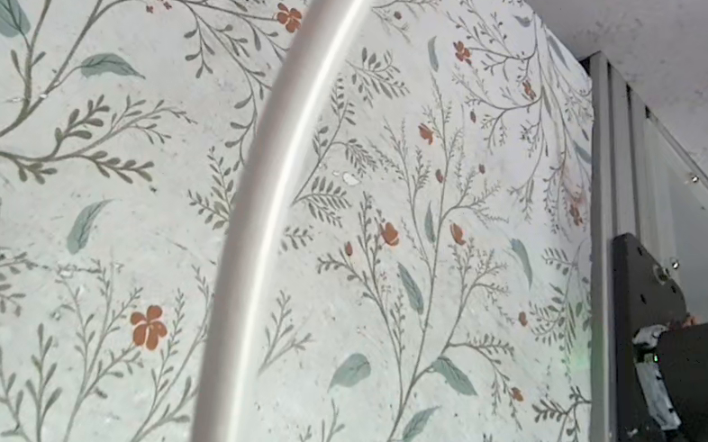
depth of pixel [216, 221]
Report lengths in cm.
Answer:
22.8 centimeters
depth of pixel [459, 158]
Report lengths in cm.
Answer:
37.1 centimeters
depth of pixel [669, 366]
Report lengths in cm.
Answer:
40.9 centimeters
depth of pixel [705, 78]
Report lengths in cm.
Answer:
62.9 centimeters
depth of pixel [479, 416]
Report lengths in cm.
Answer:
30.6 centimeters
depth of pixel [551, 148]
Report lengths in cm.
Answer:
46.6 centimeters
So how far away from us is pixel [615, 284] in this picture (cm)?
Answer:
45.1 centimeters
